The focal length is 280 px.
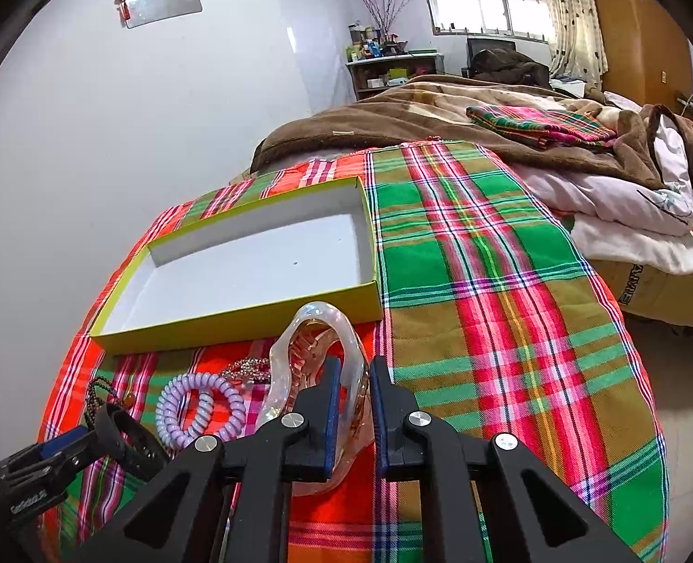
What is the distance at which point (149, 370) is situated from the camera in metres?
0.186

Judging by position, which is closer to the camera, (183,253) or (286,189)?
(183,253)

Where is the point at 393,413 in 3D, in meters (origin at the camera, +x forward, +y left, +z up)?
(0.076, -0.014, -0.039)

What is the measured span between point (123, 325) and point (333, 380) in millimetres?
282

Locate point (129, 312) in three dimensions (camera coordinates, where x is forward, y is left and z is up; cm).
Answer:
(25.1, 24.8, -3.2)

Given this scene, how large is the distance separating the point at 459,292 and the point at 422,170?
0.200m

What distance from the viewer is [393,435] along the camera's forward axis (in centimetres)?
6.8

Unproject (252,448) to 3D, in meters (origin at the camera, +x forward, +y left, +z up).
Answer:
(0.059, 0.024, -0.041)

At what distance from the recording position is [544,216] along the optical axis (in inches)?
7.98

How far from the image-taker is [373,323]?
17.3 centimetres

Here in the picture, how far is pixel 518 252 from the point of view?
7.17 inches

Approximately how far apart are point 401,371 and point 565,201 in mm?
445

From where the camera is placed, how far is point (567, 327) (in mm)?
131

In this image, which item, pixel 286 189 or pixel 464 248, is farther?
pixel 286 189

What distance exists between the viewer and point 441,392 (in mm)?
131

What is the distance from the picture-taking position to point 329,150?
0.470 metres

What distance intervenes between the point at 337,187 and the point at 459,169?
0.508 feet

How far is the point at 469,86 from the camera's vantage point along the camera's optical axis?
1.243 meters

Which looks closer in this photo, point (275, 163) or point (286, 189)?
point (286, 189)

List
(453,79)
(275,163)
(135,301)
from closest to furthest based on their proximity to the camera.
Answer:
(135,301)
(275,163)
(453,79)

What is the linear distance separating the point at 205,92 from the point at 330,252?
1.176 metres

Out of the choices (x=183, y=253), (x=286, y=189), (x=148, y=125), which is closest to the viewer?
(x=183, y=253)

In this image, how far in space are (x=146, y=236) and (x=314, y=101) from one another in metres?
1.599
